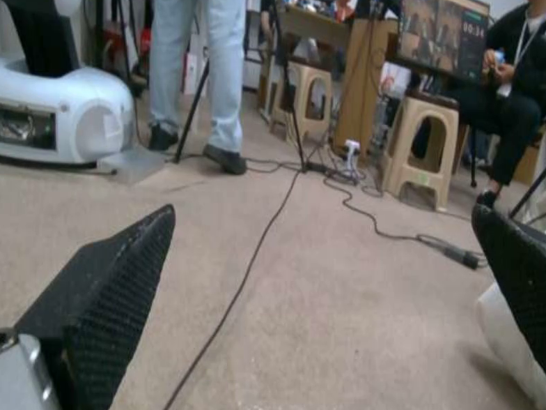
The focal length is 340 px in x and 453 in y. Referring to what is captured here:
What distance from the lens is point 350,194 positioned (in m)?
1.650

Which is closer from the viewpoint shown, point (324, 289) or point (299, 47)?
point (324, 289)

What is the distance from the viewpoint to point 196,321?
2.390 ft

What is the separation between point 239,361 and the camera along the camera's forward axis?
661mm

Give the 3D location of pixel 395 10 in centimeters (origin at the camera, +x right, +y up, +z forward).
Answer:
(66.4, 79.3, 180.4)

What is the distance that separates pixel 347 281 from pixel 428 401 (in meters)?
0.357

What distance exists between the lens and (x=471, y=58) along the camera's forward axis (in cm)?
170.2

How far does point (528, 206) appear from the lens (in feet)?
4.639

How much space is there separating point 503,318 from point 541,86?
146.0 centimetres

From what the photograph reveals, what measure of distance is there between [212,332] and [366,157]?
1.794m

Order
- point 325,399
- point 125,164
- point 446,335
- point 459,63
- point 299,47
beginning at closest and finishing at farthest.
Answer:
point 325,399 → point 446,335 → point 125,164 → point 459,63 → point 299,47

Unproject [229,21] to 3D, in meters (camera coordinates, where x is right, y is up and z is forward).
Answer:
(-0.163, 0.519, 1.300)

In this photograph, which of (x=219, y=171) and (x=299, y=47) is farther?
(x=299, y=47)

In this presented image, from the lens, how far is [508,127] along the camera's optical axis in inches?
68.29

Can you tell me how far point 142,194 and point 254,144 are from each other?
0.887m

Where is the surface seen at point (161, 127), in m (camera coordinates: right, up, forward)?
(-0.481, 0.250, 1.511)

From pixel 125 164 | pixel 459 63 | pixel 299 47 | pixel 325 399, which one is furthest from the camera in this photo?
pixel 299 47

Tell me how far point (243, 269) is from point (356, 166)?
1354 mm

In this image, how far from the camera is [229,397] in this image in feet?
1.937

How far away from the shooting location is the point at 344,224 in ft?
4.403

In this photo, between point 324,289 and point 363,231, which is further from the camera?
point 363,231

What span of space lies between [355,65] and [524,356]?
63.63 inches

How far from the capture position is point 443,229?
1.532 meters
